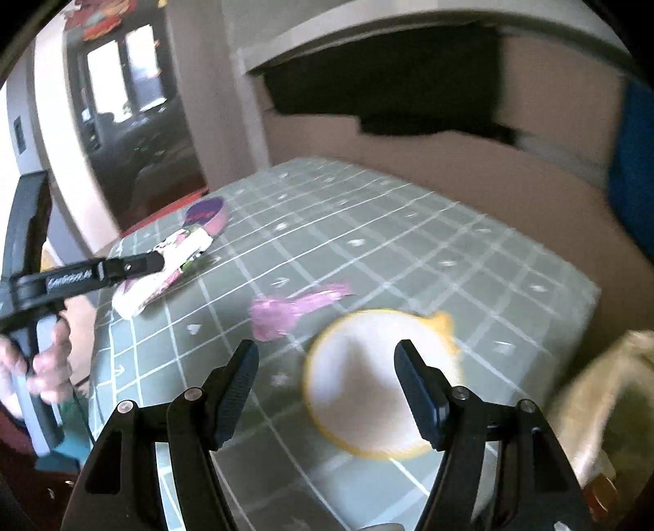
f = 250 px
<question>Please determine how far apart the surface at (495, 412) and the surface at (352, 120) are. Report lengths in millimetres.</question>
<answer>Approximately 517 mm</answer>
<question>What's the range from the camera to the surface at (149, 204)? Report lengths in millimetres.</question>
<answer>Approximately 1045 mm</answer>
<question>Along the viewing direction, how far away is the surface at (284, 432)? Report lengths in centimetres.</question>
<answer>Approximately 14.0 cm</answer>
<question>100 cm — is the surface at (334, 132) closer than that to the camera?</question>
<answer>Yes</answer>
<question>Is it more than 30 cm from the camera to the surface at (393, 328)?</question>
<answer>No</answer>
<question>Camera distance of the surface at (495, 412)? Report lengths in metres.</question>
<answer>Approximately 0.062 m</answer>
